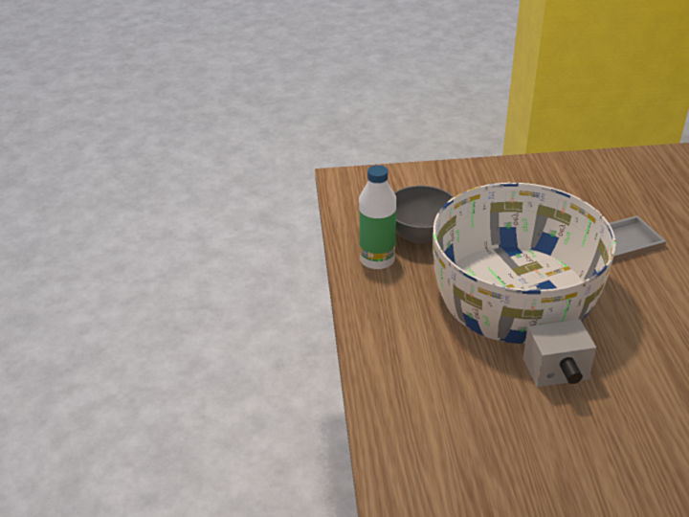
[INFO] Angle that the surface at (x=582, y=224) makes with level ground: 86°
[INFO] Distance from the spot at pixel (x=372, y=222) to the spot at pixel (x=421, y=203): 16.7 cm
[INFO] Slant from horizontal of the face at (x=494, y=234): 74°
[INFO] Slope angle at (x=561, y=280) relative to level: 0°
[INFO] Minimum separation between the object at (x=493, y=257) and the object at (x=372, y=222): 6.8 cm
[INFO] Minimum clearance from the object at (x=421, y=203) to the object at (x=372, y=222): 0.5 cm
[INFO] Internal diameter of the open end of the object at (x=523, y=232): 24.9 cm
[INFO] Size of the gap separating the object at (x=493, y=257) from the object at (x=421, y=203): 1.4 cm
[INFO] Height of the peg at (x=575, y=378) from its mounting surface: 2.9 cm
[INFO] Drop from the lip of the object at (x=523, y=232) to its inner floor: 11.1 cm
